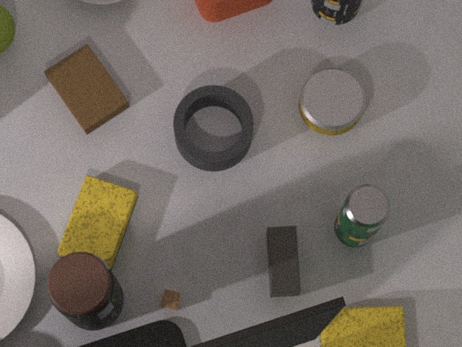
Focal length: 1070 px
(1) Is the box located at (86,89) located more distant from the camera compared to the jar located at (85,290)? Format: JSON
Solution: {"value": true}
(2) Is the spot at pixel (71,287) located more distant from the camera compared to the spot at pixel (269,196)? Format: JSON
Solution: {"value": false}
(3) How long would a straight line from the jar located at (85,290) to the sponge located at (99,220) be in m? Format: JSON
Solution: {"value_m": 0.17}
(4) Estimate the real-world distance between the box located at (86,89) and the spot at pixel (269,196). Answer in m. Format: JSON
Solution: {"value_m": 0.28}
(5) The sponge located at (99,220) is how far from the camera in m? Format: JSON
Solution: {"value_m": 1.35}
